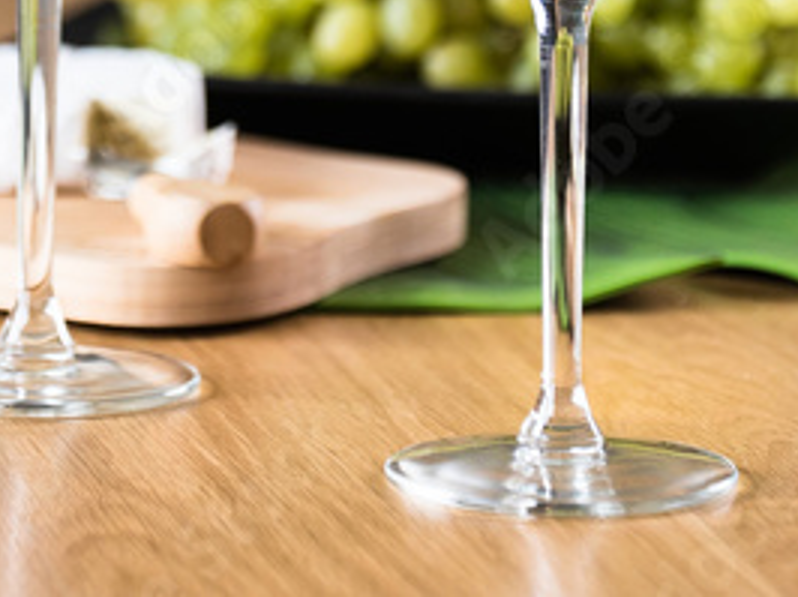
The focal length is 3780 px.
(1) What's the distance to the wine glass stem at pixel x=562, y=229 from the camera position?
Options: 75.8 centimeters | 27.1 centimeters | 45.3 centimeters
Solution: 75.8 centimeters
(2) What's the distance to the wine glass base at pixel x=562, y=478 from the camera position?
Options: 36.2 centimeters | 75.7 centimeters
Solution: 75.7 centimeters
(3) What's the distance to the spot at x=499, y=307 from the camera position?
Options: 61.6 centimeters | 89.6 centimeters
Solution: 89.6 centimeters
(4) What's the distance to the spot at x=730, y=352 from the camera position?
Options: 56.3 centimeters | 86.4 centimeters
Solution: 86.4 centimeters
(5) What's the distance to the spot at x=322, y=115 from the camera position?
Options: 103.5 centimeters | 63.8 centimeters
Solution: 103.5 centimeters
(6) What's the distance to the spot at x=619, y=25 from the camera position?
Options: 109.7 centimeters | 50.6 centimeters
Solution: 109.7 centimeters
